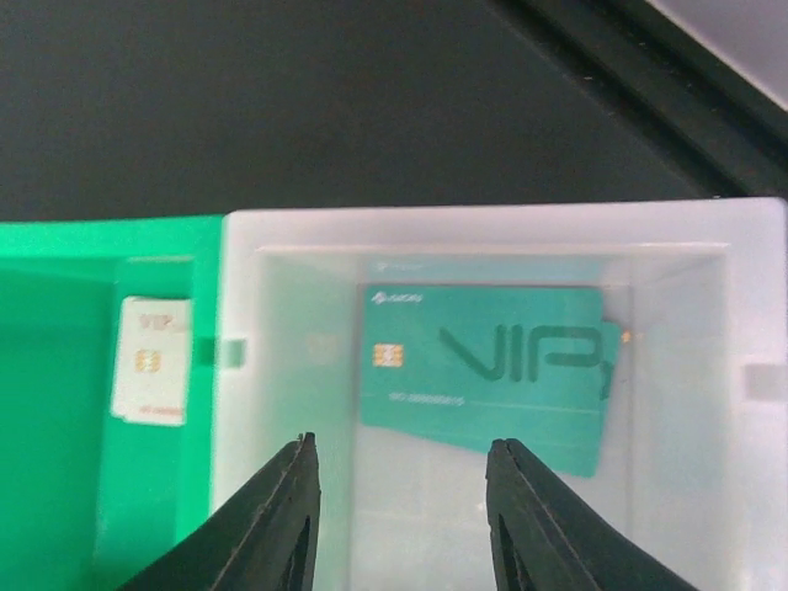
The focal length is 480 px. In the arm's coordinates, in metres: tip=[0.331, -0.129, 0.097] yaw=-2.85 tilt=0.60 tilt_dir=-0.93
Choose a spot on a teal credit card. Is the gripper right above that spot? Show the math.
Teal credit card: at (486, 369)
Where the gripper would land: (454, 411)
Offset right in the picture ≈ 0.012 m
Offset up in the picture ≈ 0.015 m
Picture right, in the arm's axes = (cos(yaw), sin(yaw)) = (cos(-2.85), sin(-2.85)) = (-0.958, -0.287)
Picture up, in the arm's axes = (-sin(yaw), cos(yaw)) = (0.287, -0.958)
Move = offset right × picture right + offset up × picture up = 0.012 × (-0.958, -0.287) + 0.015 × (0.287, -0.958) = (-0.007, -0.018) m
New position = tip + move = (0.331, -0.129) + (-0.007, -0.018) = (0.324, -0.147) m
Length of the move = √((-0.007)² + (-0.018)²) = 0.019 m
Lined up (within 0.02 m)? 0.019 < 0.02, so yes
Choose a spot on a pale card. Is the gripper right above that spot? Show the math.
Pale card: at (154, 357)
Where the gripper would land: (454, 411)
Offset right in the picture ≈ -0.131 m
Offset up in the picture ≈ 0.019 m
Picture right, in the arm's axes = (cos(yaw), sin(yaw)) = (cos(-2.85), sin(-2.85)) = (-0.958, -0.287)
Picture up, in the arm's axes = (-sin(yaw), cos(yaw)) = (0.287, -0.958)
Move = offset right × picture right + offset up × picture up = -0.131 × (-0.958, -0.287) + 0.019 × (0.287, -0.958) = (0.131, 0.019) m
New position = tip + move = (0.331, -0.129) + (0.131, 0.019) = (0.462, -0.110) m
Length of the move = √(0.131² + 0.019²) = 0.132 m
Lined up (within 0.02 m)? 0.132 ≥ 0.02, so no
